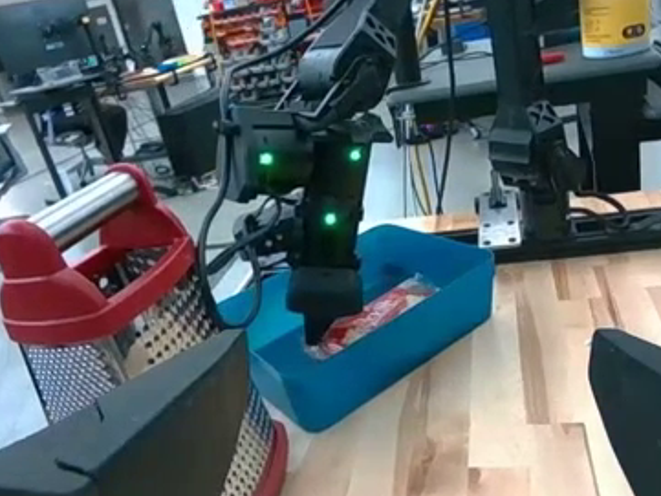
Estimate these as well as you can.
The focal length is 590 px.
What depth does the camera see pixel (171,81) at?
=> The depth is 4.64 m.
What depth does the camera see pixel (70,143) at?
=> The depth is 3.86 m.
What depth does the camera see pixel (317,260) at?
=> The depth is 0.50 m.
What depth does the camera see pixel (65,149) at?
=> The depth is 4.14 m.
What depth does the camera see pixel (44,172) at?
=> The depth is 4.48 m.
What depth does the camera see pixel (138,182) at?
=> The depth is 0.39 m.
How much distance lies between pixel (171,81) and pixel (70,143), point to point?
=> About 1.09 m, straight-line.
Need depth of pixel (17,172) from the camera.
=> Around 3.71 m.
